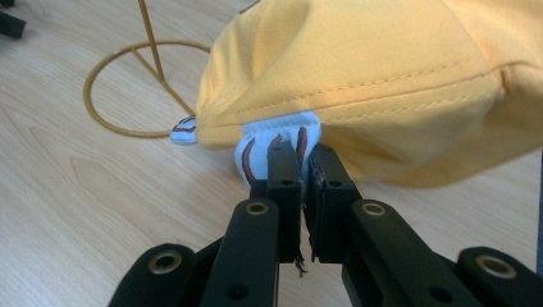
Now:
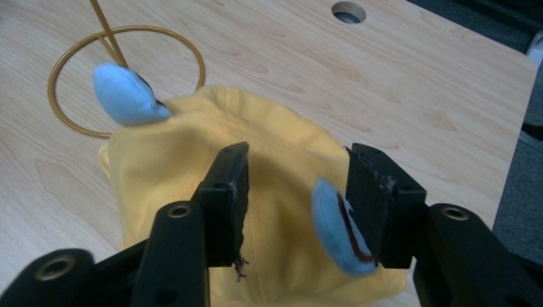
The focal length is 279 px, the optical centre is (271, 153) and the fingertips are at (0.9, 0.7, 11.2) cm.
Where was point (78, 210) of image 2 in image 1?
[115, 205]
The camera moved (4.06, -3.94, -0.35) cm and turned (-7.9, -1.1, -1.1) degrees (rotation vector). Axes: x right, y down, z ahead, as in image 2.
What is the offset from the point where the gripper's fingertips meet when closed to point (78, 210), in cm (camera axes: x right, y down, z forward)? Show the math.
In image 1: (115, 205)
Lens distortion: small
Without the rotation = (115, 205) rotated by (7.9, 1.1, 1.1) degrees = (124, 163)
Parallax in y = 163 − 210 = -47 px
Pixels from centre = 163 − 153 = 10 px
Depth = (focal length × move down − pixels from centre × move ahead) / parallax = (279 × (-3.94) − 10 × (-0.35)) / (-47) = (-1099.26 − (-3.5)) / (-47) = -1095.76 / (-47) = 23.3 cm
Right of the camera ≈ -16.2 cm
Down from the camera ≈ 4.9 cm
Offset = (right, down, depth) − fingertips = (-16.2, 4.9, 23.3) − (0.9, 0.7, 11.2) = (-17.1, 4.2, 12.1) cm
Between the fingers? no
